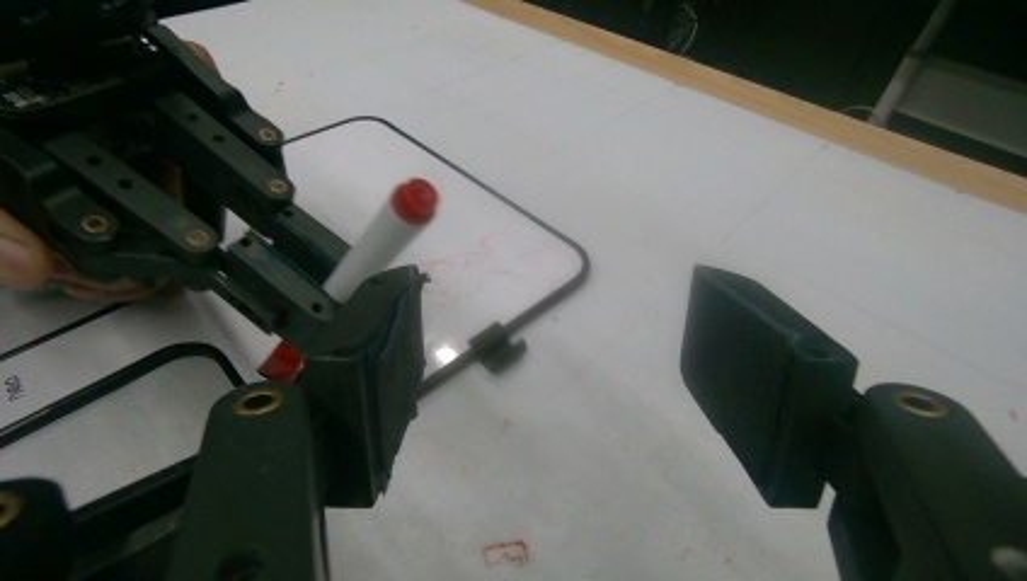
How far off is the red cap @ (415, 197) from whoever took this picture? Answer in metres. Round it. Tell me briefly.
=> I'd say 0.12 m.
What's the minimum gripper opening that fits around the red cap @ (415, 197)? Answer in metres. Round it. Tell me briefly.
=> That'd be about 0.01 m.
